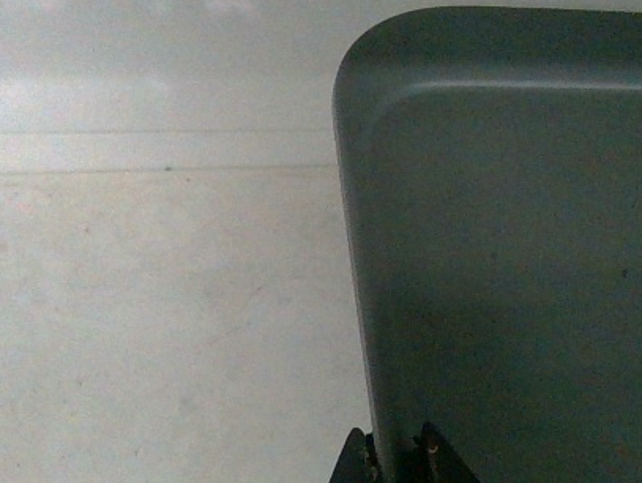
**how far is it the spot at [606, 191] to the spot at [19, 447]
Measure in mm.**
Close to 206 mm.

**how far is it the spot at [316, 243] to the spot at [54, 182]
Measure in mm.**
Close to 130 mm.

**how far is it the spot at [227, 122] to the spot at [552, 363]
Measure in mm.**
Close to 223 mm.

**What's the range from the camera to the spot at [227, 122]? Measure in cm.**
It's about 30.4 cm away.

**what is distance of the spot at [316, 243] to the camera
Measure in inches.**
Looks like 11.6 in.

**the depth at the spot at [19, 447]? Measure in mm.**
220 mm from the camera.

